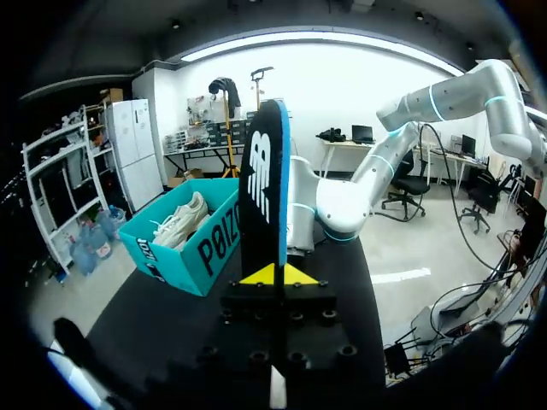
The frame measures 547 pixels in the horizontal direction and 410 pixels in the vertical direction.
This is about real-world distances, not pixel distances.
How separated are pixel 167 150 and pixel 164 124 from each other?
0.534 m

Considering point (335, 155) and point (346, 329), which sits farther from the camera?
point (335, 155)

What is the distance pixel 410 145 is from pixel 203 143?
10.456 ft

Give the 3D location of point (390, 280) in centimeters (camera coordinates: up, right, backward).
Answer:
(-63.5, 91.0, -113.4)

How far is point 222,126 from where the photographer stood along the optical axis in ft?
8.531

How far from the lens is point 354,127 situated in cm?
244.8

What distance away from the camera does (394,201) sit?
2.123 meters

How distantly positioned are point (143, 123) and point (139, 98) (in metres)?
0.626

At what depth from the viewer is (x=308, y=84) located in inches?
95.26

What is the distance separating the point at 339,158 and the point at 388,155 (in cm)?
268.1

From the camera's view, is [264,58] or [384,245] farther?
[264,58]

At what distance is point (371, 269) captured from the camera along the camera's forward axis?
128.5cm

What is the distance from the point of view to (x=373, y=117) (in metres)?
2.421

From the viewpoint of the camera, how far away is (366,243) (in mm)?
1603

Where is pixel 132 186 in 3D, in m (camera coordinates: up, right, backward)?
(0.246, -2.371, -2.266)

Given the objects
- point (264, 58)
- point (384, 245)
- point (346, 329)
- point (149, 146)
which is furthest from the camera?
point (149, 146)

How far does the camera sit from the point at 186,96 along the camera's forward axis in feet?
9.063

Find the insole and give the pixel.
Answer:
(263,187)
